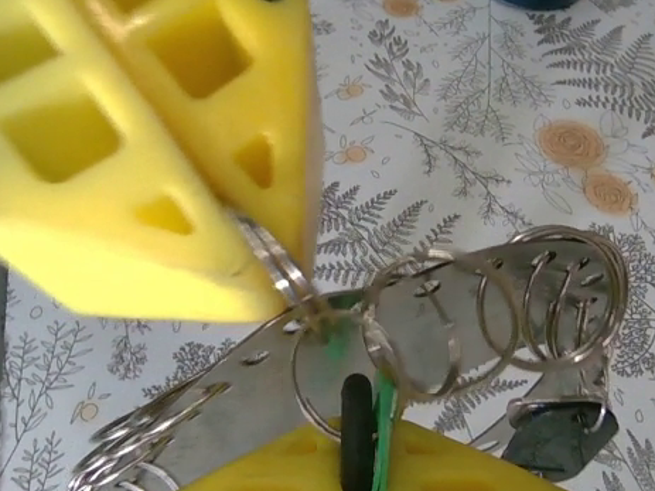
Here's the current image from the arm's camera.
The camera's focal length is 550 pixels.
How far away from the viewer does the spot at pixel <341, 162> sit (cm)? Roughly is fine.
~32 cm
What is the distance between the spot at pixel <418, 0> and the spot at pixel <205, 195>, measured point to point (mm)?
~409 mm
